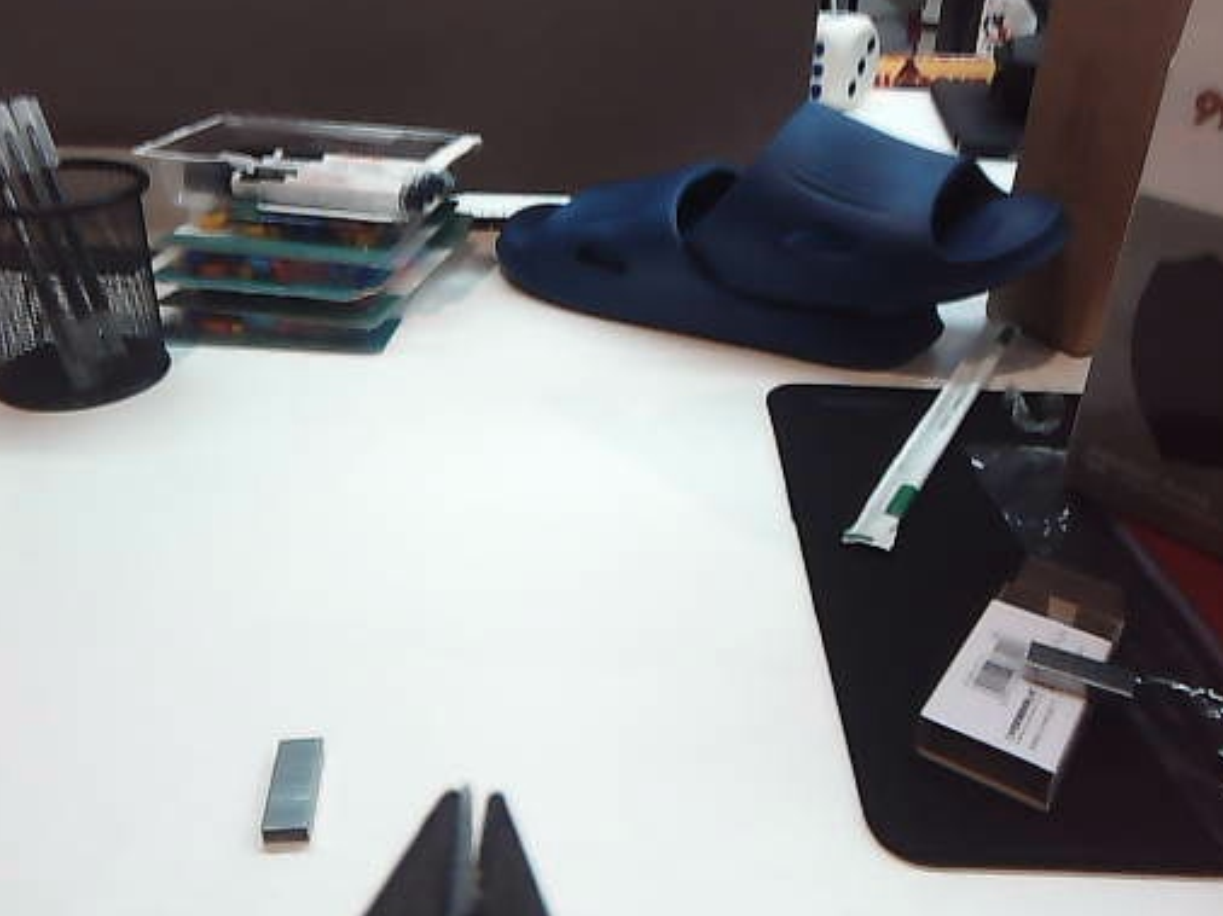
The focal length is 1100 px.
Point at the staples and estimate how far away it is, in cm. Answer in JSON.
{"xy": [291, 789], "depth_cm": 31.0}
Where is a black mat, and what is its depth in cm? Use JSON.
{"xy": [905, 627], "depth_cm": 37.9}
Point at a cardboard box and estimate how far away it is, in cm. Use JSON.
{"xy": [1214, 180], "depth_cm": 37.2}
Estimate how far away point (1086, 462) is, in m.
0.44
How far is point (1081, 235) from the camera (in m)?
0.58
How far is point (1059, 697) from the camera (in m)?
0.33
